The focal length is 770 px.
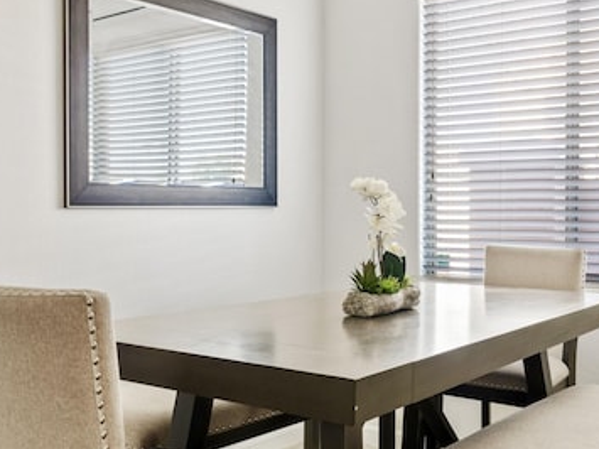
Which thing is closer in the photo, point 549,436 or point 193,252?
point 549,436

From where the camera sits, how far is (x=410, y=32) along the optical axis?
364 cm

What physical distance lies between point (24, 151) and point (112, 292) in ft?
2.08

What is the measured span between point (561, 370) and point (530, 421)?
2.93 ft

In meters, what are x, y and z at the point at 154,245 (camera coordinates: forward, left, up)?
(3.11, 0.58, -0.08)

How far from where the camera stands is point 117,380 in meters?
1.27

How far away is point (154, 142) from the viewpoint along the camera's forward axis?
3.08 meters

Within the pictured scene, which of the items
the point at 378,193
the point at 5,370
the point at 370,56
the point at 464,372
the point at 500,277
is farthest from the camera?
the point at 370,56

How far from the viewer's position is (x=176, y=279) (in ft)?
10.5

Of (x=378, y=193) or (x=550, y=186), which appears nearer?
(x=378, y=193)

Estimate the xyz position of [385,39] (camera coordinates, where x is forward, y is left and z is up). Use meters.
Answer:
(3.72, -0.42, 0.90)

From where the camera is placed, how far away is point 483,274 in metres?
3.35

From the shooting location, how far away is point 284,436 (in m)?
3.76

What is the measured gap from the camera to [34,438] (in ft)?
4.24

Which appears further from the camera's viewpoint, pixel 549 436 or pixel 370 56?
pixel 370 56

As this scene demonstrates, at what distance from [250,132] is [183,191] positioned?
0.51 m

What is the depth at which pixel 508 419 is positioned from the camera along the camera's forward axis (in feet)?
6.54

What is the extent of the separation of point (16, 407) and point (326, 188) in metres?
2.77

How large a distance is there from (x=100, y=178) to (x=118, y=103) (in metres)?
0.29

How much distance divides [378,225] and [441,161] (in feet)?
5.07

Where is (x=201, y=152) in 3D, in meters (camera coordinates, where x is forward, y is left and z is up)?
(3.28, 0.41, 0.30)

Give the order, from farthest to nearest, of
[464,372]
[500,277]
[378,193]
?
[500,277] → [378,193] → [464,372]

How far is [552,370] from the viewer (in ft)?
8.90
